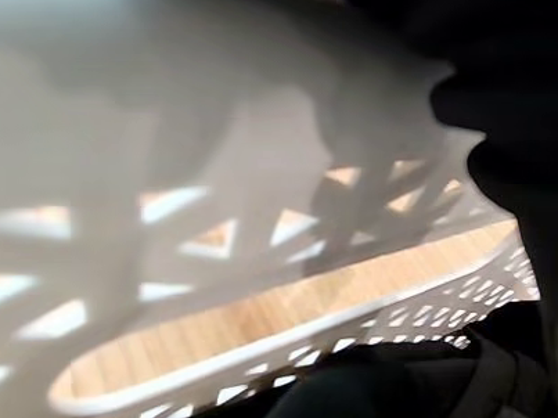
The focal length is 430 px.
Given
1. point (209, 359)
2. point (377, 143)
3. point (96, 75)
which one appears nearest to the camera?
point (96, 75)

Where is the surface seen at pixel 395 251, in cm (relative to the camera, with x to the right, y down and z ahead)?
(2.8, 1.0, 9.9)

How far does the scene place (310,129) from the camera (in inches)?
2.34

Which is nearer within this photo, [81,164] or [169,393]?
[81,164]

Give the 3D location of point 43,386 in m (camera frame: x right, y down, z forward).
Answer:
(-0.037, 0.029, 0.075)

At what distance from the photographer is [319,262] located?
88 mm

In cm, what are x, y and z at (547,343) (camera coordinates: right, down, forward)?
(4.7, 2.4, 6.9)

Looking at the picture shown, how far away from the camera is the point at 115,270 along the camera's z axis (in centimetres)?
7.2

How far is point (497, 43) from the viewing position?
4.6 centimetres

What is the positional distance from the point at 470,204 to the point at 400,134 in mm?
40

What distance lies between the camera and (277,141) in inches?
2.56

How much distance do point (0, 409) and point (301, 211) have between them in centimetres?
5.6

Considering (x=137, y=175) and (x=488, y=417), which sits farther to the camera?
(x=488, y=417)

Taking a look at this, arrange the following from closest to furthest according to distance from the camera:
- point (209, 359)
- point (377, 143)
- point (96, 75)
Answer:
point (96, 75) → point (377, 143) → point (209, 359)

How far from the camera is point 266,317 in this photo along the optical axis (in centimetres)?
10.1

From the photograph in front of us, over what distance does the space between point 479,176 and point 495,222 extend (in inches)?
2.36

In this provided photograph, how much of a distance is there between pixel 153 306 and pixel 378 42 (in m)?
0.049

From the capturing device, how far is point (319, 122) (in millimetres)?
60

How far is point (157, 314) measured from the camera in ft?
0.224

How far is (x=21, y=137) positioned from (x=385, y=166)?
5.0cm

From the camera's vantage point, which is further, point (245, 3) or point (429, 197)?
point (429, 197)

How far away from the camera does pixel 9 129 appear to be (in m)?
0.046

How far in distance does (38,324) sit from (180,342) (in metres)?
0.049
